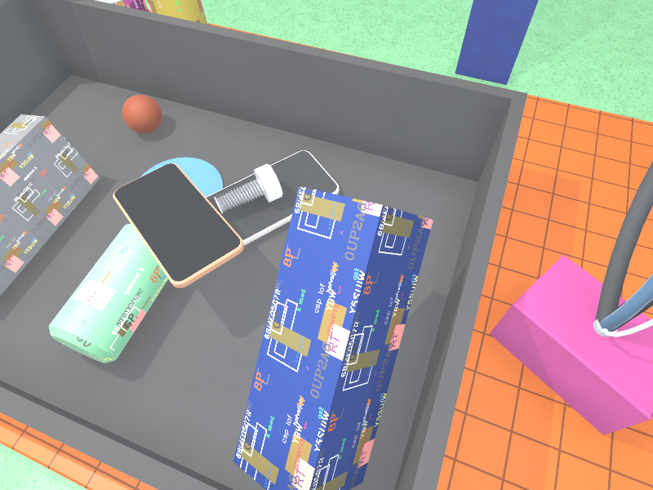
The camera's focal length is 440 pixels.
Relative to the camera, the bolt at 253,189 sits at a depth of 18 in.
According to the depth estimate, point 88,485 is 14 in from the camera.
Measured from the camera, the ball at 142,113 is 21 in away.
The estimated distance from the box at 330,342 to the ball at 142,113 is 16 in.
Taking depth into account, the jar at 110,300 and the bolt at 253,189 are 7 in apart.
